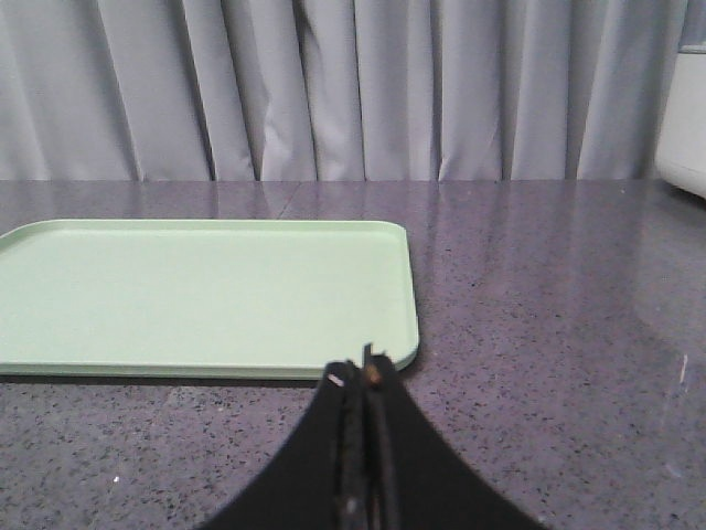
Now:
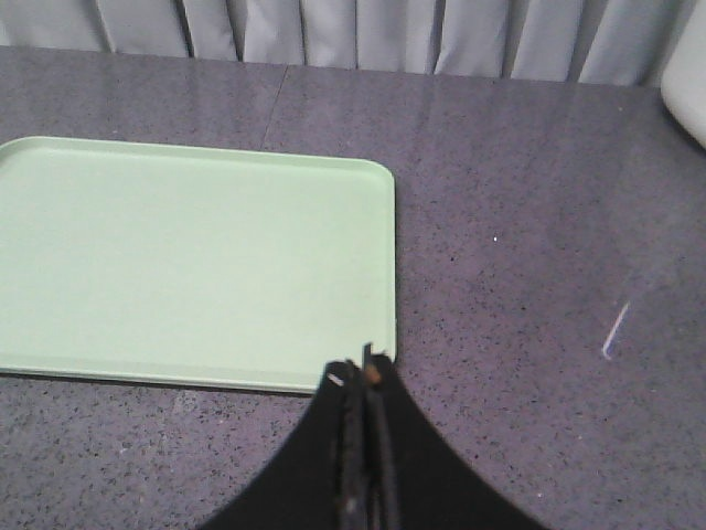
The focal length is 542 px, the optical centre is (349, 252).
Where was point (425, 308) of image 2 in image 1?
[449, 318]
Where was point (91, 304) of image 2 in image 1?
[88, 323]
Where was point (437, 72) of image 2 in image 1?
[441, 178]
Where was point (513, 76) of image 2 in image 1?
[513, 178]
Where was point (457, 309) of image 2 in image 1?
[484, 318]
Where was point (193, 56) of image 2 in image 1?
[214, 179]
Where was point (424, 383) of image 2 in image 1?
[455, 373]
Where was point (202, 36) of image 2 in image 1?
[223, 161]
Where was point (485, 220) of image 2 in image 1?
[504, 259]
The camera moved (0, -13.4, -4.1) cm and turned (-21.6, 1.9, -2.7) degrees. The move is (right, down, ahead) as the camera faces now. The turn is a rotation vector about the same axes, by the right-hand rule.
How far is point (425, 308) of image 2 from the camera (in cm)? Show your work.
Match in image 1: (449, 318)
Lens distortion: small
With the camera's turn undone = (449, 318) rotated by (21.6, -1.9, 2.7) degrees = (434, 115)
Disparity in y = 115 - 308 = -193 px
Pixels from centre = 115 - 252 = -137 px
Depth = (focal length * move down - pixels from centre * move ahead) / disparity = (542 * (-13.4) - (-137) * (-4.1)) / (-193) = (-7262.8 - 561.7) / (-193) = -7824.5 / (-193) = 40.5 cm
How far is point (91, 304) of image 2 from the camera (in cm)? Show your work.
Match in image 1: (88, 323)
Lens distortion: small
With the camera's turn undone = (88, 323) rotated by (21.6, -1.9, 2.7) degrees = (60, 101)
Disparity in y = 101 - 304 = -203 px
Pixels from centre = 101 - 252 = -151 px
Depth = (focal length * move down - pixels from centre * move ahead) / disparity = (542 * (-13.4) - (-151) * (-4.1)) / (-203) = (-7262.8 - 619.1) / (-203) = -7881.9 / (-203) = 38.8 cm
